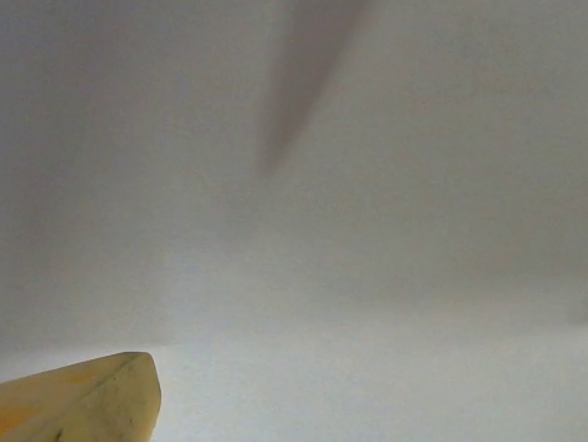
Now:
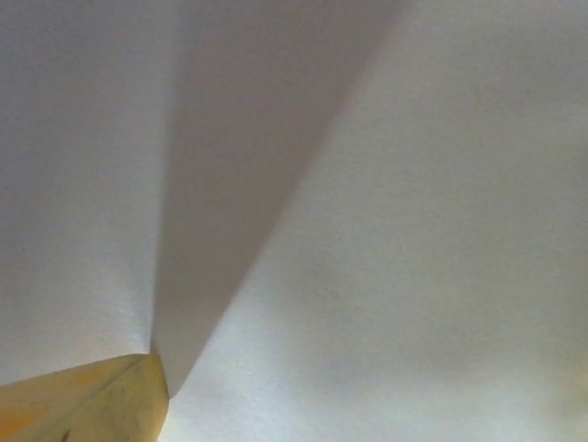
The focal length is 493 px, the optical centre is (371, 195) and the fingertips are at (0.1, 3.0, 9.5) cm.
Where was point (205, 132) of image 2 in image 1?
[208, 124]
